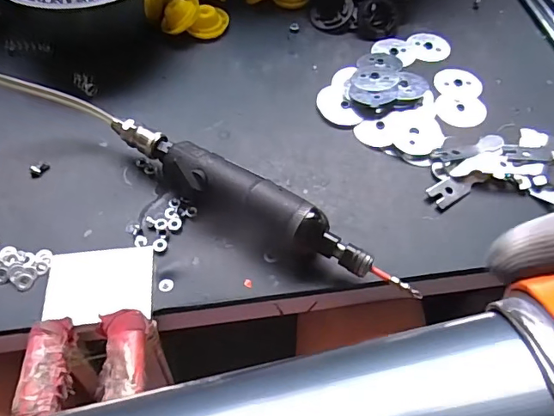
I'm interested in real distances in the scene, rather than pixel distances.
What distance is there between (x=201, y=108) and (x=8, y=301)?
234 mm

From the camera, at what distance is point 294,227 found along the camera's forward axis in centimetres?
34.2

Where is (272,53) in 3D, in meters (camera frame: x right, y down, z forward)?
(-0.005, -0.163, 0.506)

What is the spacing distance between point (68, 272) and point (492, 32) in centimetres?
49.8

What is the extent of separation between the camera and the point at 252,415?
134mm

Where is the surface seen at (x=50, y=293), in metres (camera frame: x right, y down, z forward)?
(-0.162, 0.061, 0.338)

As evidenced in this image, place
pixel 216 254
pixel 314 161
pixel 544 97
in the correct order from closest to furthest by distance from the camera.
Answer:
pixel 216 254
pixel 314 161
pixel 544 97

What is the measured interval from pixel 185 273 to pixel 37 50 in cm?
30.7

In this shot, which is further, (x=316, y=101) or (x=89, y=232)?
(x=316, y=101)

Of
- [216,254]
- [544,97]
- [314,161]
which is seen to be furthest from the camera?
[544,97]

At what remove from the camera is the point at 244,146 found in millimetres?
434

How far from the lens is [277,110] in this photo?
461 mm

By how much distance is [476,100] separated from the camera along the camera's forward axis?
0.471 meters

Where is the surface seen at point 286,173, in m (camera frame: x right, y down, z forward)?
(0.008, -0.031, 0.419)

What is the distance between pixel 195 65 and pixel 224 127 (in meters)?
0.095

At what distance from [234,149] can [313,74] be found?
0.126m

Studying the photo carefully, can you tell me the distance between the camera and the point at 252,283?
35.7cm

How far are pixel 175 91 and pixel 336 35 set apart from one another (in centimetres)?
18.9

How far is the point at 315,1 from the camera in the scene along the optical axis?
0.547 m

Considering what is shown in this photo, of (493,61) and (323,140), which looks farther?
(493,61)

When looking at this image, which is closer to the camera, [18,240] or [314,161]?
[18,240]

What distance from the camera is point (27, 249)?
14.35 inches

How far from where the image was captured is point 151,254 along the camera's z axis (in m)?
0.365
